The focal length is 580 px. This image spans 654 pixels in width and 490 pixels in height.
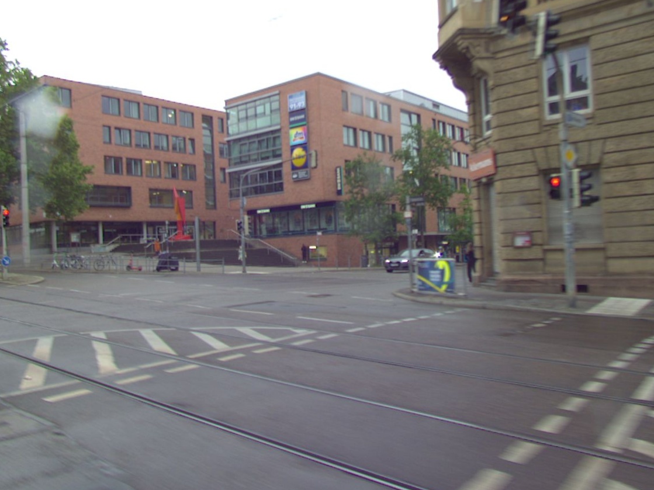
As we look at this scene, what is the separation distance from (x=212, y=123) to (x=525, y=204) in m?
63.1

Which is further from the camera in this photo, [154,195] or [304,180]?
[154,195]

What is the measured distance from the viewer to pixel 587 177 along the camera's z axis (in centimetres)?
1403

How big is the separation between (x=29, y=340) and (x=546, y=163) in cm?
1379

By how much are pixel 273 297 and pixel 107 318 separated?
670cm

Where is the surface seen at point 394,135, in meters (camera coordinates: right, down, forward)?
(6.98, -11.41, 63.52)

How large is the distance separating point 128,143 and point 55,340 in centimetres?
5884

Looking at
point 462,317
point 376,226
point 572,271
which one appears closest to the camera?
point 462,317

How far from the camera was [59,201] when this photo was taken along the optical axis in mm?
43613

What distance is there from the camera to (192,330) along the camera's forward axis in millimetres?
11198

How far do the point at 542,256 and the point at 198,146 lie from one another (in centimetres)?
6137

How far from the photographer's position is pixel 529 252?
17143 mm

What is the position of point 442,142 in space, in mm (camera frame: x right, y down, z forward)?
(10567, -9331, 55931)

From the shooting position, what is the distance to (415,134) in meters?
56.2

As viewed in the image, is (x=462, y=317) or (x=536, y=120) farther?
(x=536, y=120)

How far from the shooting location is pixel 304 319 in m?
12.7

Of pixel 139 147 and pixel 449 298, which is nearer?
pixel 449 298

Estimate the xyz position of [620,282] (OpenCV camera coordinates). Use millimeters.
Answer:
(7392, 921, 15816)

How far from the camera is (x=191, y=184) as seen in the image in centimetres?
7151

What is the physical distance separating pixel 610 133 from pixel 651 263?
11.1 ft

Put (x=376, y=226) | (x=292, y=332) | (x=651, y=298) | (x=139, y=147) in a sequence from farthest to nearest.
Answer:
(x=139, y=147)
(x=376, y=226)
(x=651, y=298)
(x=292, y=332)

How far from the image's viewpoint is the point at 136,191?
64614 millimetres

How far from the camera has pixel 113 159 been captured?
205ft
